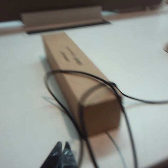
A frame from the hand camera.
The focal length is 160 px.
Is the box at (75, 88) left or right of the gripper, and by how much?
Right 0.3 cm.
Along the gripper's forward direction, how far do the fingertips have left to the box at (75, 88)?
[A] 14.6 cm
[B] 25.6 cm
[A] 14.6 cm
